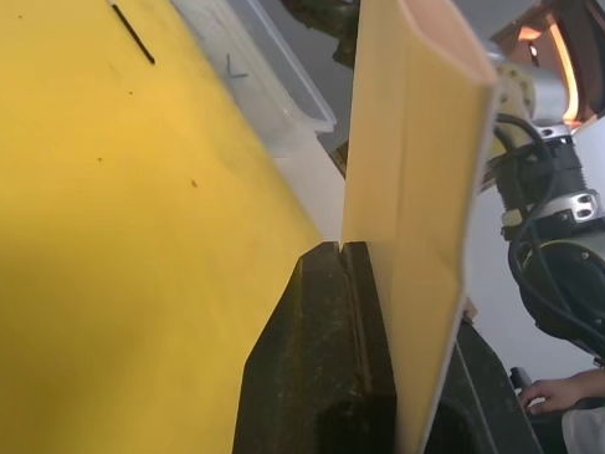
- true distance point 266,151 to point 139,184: 0.20 m.
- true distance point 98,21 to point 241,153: 0.13 m.
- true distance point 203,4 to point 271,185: 0.20 m.
